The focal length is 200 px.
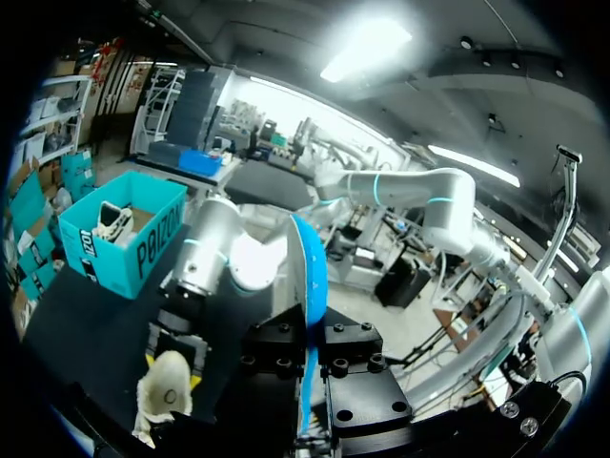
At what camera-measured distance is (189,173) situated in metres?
1.18

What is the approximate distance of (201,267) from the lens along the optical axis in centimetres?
32.6

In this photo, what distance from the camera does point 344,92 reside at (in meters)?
4.39

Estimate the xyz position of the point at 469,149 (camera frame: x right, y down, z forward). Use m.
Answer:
(3.735, -2.018, 3.324)

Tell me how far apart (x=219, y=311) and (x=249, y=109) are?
17.571ft

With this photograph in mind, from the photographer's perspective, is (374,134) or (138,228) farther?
(374,134)

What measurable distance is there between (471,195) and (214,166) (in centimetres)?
148.1

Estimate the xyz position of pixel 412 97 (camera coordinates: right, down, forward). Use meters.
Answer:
(2.077, -2.807, 3.030)

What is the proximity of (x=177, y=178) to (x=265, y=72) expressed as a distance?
4.68 m

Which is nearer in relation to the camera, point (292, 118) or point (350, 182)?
point (350, 182)

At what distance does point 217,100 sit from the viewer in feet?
4.42

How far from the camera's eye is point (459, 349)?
29.61 inches

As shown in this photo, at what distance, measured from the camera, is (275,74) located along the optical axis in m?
3.94

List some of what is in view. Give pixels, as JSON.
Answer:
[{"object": "insole", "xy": [310, 277]}]

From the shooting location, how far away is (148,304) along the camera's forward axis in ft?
1.16

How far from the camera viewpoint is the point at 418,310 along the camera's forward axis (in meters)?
2.39

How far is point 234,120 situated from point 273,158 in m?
2.71

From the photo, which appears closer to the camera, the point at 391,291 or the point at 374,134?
the point at 391,291
